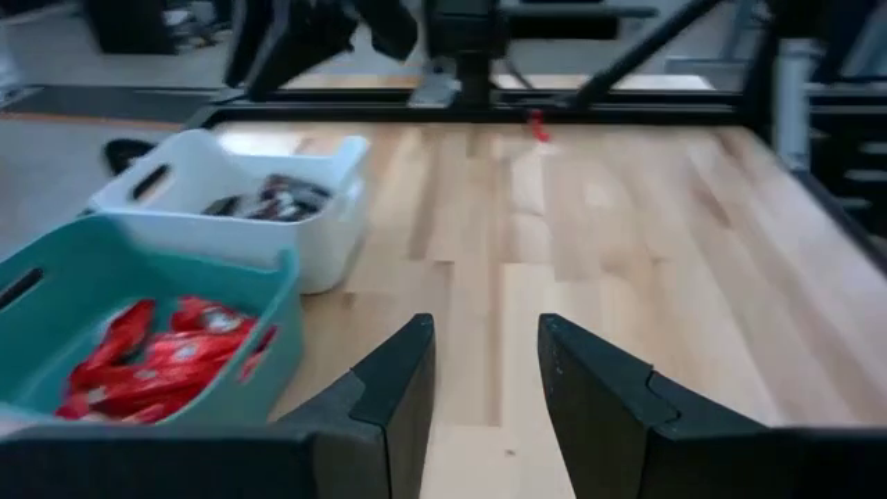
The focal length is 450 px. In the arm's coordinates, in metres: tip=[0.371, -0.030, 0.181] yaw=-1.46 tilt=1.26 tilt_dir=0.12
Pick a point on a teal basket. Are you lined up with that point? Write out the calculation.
Teal basket: pixel (81, 272)
Going straight down, the gripper lands: below the picture
Offset right in the picture ≈ -0.292 m
Offset up in the picture ≈ 0.181 m
Picture right, in the arm's axes = (cos(yaw), sin(yaw)) = (cos(-1.46), sin(-1.46)) = (0.111, -0.994)
Picture up, in the arm's axes = (-sin(yaw), cos(yaw)) = (0.994, 0.111)
Move = offset right * picture right + offset up * picture up = -0.292 * (0.111, -0.994) + 0.181 * (0.994, 0.111) = (0.148, 0.310) m
Target = tip + move = (0.371, -0.030) + (0.148, 0.310) = (0.519, 0.280) m
Distance to move = sqrt(0.148^2 + 0.310^2) = 0.344 m
Lined up (within 0.02 m)? 0.344 >= 0.02, so no
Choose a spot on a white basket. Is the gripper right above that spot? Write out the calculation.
White basket: pixel (208, 175)
Going straight down, the gripper lands: below the picture
Offset right in the picture ≈ -0.255 m
Offset up in the picture ≈ 0.329 m
Picture right, in the arm's axes = (cos(yaw), sin(yaw)) = (cos(-1.46), sin(-1.46)) = (0.111, -0.994)
Picture up, in the arm's axes = (-sin(yaw), cos(yaw)) = (0.994, 0.111)
Move = offset right * picture right + offset up * picture up = -0.255 * (0.111, -0.994) + 0.329 * (0.994, 0.111) = (0.299, 0.290) m
Target = tip + move = (0.371, -0.030) + (0.299, 0.290) = (0.670, 0.260) m
Distance to move = sqrt(0.299^2 + 0.290^2) = 0.417 m
Lined up (within 0.02 m)? 0.417 >= 0.02, so no
